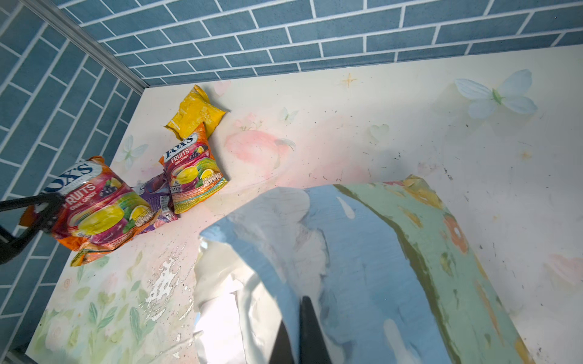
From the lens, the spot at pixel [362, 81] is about four hundred thirty millimetres away.
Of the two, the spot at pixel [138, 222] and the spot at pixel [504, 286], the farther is the spot at pixel [138, 222].
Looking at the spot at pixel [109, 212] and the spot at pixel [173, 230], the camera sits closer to the spot at pixel [109, 212].
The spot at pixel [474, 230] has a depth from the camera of two hundred ninety-eight millimetres.
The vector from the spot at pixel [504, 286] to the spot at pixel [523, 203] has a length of one hundred fourteen millimetres.
